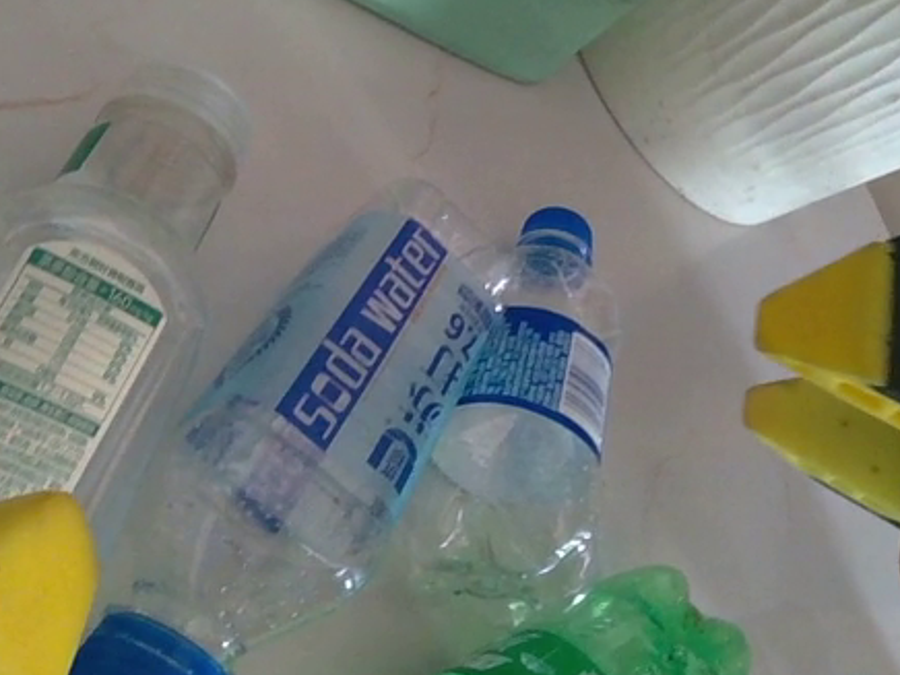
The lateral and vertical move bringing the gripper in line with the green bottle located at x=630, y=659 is 0.04 metres right and 0.14 metres down.
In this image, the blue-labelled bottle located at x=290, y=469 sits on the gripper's left.
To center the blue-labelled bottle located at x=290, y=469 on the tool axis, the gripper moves 0.05 metres left and 0.06 metres down.
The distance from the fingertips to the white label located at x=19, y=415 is 0.10 metres.
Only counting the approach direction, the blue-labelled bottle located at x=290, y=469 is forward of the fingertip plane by 0.07 metres.
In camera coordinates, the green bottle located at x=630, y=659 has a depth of 0.23 metres.
